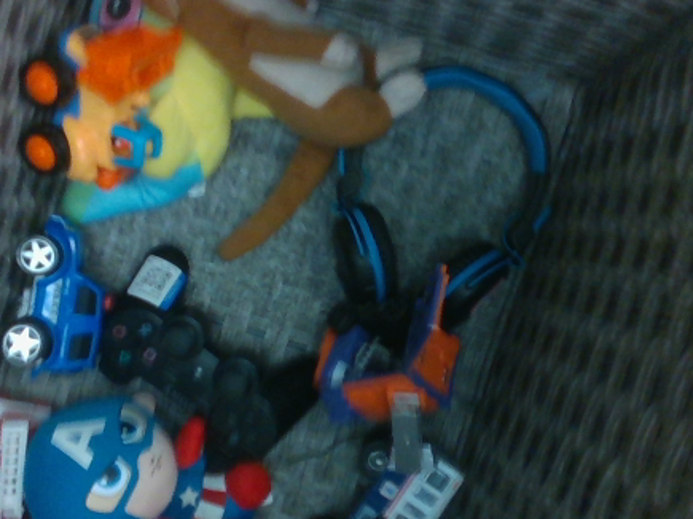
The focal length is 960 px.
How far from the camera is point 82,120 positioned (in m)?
0.498

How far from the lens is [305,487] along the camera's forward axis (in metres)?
0.592

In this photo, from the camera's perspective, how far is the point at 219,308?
22.73 inches

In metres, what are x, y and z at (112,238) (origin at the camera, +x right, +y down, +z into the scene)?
(-0.139, -0.013, 0.572)

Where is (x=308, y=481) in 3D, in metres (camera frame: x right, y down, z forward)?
(-0.024, 0.137, 0.592)

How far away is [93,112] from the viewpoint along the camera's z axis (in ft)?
1.631

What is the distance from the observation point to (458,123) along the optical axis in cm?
56.4

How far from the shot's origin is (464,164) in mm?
566

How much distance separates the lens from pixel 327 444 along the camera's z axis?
23.23 inches

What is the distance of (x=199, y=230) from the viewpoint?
0.574 meters

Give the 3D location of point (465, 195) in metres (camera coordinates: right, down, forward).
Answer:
(0.070, -0.038, 0.567)

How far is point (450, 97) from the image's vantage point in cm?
56.3
